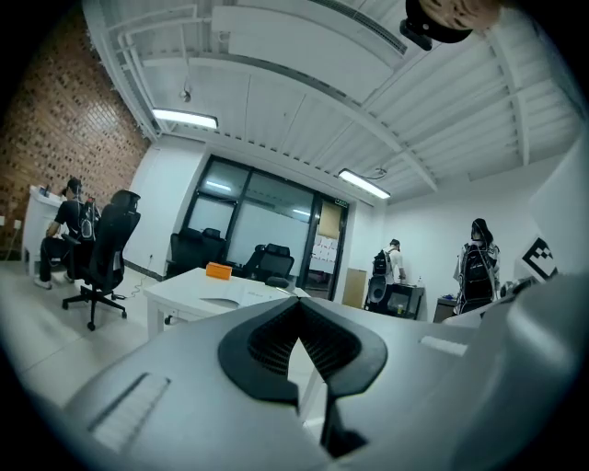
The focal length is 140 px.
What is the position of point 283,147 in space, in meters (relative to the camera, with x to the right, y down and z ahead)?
(-0.233, -1.599, 2.388)

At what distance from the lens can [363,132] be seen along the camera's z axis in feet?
5.439

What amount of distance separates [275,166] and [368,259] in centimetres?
300.6

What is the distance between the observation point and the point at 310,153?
2403 millimetres

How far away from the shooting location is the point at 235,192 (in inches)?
104.09

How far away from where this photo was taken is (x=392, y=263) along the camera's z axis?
1984mm

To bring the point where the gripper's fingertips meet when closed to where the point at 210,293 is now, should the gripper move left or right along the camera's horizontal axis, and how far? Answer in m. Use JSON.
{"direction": "left", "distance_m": 0.374}

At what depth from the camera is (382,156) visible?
200.0 centimetres

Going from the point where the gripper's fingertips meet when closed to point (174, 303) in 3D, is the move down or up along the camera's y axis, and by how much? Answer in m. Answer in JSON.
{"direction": "down", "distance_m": 0.180}

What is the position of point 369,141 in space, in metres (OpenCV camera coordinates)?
(1.144, -1.417, 1.791)

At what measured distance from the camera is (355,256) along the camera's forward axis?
3.019 m

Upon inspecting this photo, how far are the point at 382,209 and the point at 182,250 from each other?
4072mm

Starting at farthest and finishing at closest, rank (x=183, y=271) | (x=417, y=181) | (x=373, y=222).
1. (x=373, y=222)
2. (x=417, y=181)
3. (x=183, y=271)

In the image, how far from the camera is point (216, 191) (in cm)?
252.1

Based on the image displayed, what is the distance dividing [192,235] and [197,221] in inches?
33.02

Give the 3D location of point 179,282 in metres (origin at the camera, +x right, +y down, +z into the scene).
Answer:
(-0.518, 0.227, 0.485)

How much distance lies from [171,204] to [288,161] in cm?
234.6

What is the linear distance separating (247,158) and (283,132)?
3.116 feet

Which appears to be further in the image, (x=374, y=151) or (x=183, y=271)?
(x=374, y=151)

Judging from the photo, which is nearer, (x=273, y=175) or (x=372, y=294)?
(x=372, y=294)

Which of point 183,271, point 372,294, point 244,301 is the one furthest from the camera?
point 372,294

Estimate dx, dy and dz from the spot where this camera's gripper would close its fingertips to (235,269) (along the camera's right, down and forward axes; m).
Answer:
(-0.920, 0.507, 1.822)

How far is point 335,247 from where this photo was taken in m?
3.261

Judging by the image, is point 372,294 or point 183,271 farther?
point 372,294

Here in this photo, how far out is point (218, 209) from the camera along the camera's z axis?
2.491m

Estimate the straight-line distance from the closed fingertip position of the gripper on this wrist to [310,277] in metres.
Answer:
3.055

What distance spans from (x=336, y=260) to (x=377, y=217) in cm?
152.2
